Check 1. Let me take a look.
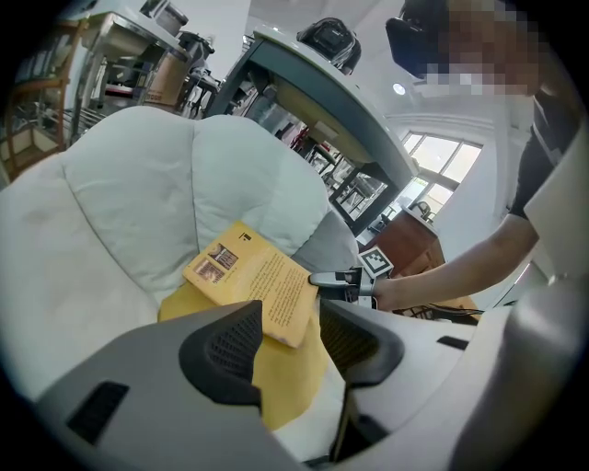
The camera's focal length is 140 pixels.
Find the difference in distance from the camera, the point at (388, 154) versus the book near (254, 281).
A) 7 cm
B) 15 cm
B
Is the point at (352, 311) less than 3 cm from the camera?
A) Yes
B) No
B
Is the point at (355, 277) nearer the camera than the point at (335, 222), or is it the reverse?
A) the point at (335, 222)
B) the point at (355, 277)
B
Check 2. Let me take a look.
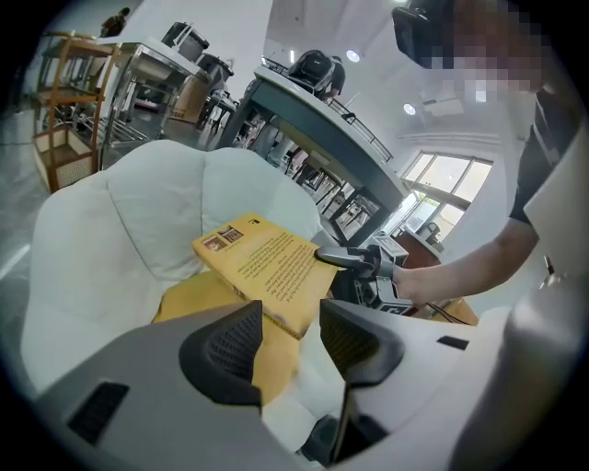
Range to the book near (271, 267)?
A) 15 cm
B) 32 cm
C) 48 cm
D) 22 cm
D
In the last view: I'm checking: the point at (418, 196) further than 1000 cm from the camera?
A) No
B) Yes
A
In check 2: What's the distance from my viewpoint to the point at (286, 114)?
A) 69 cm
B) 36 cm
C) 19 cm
B
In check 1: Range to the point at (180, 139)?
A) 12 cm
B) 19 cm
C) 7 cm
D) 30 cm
B
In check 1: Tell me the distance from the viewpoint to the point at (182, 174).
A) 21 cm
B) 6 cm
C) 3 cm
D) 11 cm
A
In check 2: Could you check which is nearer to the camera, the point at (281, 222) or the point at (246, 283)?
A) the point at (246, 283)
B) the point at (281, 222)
A
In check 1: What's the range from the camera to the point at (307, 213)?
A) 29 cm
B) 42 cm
B
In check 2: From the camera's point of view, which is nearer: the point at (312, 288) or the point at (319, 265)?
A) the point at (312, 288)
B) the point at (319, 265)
A
